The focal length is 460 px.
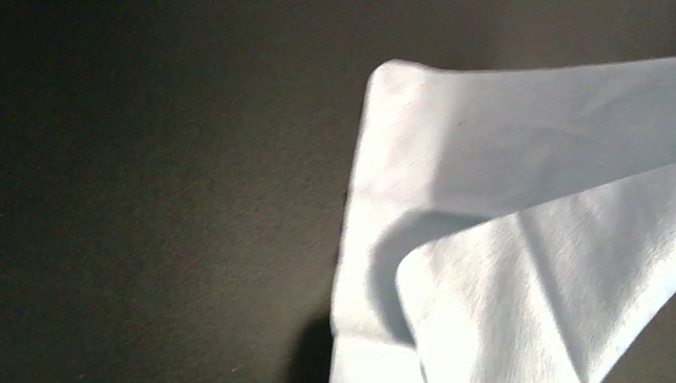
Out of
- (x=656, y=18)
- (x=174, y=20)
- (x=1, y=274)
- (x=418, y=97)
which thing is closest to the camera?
(x=1, y=274)

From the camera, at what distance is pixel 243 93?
134 mm

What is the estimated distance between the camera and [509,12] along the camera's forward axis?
7.13 inches

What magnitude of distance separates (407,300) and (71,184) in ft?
0.30

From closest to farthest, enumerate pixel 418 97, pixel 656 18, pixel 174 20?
pixel 174 20
pixel 418 97
pixel 656 18

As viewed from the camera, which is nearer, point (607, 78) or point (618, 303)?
point (618, 303)

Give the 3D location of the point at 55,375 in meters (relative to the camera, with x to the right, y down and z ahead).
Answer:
(-0.065, 0.042, 0.105)

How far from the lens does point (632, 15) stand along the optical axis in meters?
0.21

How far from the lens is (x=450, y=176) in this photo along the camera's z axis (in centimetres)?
14.4

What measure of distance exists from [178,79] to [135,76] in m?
0.01

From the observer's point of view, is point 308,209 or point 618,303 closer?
point 618,303

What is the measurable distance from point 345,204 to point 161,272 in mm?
55

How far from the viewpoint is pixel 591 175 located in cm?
12.4

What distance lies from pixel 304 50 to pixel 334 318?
0.08 m

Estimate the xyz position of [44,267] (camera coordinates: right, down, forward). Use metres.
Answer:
(-0.068, 0.018, 0.108)

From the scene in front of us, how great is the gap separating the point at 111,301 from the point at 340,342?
0.196ft

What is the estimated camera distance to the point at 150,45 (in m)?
0.13

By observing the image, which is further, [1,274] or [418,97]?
[418,97]

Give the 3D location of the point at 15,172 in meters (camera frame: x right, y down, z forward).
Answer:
(-0.075, -0.004, 0.110)

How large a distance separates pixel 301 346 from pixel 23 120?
0.09 metres

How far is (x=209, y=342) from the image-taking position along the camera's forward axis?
11.8cm

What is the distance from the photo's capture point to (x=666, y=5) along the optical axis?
0.23 metres

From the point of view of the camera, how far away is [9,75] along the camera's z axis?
113 millimetres
